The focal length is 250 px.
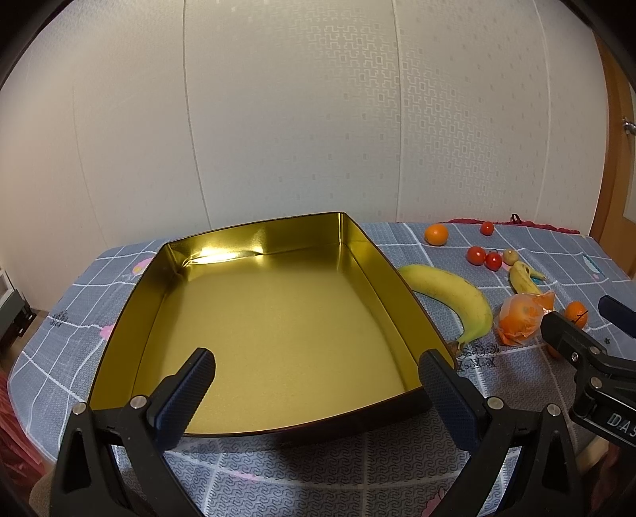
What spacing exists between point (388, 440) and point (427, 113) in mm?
482

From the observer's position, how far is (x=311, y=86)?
32.4cm

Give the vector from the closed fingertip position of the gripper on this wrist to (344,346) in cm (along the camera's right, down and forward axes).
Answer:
(2.6, 2.9, 8.8)

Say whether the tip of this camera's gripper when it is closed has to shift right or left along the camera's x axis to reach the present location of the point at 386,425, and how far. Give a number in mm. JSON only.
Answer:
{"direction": "right", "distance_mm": 51}

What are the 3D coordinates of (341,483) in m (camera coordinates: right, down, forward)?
(0.017, 0.137, 0.118)

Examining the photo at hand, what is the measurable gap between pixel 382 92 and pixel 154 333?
1.641 ft

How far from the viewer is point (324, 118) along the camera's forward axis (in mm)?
360

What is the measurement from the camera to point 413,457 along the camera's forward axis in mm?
127

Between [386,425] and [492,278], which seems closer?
[386,425]

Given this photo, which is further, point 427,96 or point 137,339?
point 427,96

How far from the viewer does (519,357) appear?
0.18 metres

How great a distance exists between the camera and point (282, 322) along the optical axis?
24.7 centimetres

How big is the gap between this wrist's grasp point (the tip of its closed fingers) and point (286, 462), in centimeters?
9.5

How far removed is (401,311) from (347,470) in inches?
5.71

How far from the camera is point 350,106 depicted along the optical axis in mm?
344

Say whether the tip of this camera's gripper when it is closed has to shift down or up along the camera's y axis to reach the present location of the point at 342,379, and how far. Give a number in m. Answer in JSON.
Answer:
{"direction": "down", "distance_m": 0.050}

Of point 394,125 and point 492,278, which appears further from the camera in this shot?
point 394,125

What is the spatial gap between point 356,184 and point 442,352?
14.27 inches

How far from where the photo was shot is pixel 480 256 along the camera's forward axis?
0.30 metres

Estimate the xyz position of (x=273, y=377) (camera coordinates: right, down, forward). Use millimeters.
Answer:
(-37, 85, 195)

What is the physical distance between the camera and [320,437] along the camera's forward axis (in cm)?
13.4

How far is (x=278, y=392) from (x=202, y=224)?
42.5 centimetres

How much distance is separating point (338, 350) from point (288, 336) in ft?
0.17

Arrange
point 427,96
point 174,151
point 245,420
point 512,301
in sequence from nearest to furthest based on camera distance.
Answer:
point 245,420, point 512,301, point 427,96, point 174,151

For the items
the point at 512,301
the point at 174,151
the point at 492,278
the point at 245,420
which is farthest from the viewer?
the point at 174,151

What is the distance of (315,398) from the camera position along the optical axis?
178 millimetres

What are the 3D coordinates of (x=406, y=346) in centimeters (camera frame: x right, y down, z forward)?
(8.4, 6.4, 21.1)
